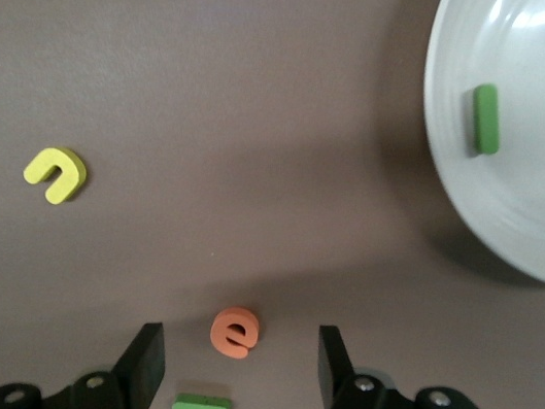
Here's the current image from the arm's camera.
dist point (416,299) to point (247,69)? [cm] 14.8
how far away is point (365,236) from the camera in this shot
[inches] 8.2
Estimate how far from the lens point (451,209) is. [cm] 20.4
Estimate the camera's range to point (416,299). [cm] 21.5
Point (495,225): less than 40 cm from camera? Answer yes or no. yes
